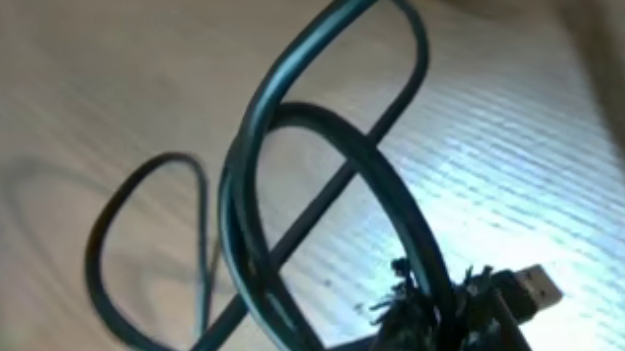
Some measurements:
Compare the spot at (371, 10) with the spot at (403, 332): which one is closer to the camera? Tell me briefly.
The spot at (403, 332) is closest.

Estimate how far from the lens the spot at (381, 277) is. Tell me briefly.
It's about 27.1 centimetres away.

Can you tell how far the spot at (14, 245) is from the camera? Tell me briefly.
Roughly 42.4 centimetres.

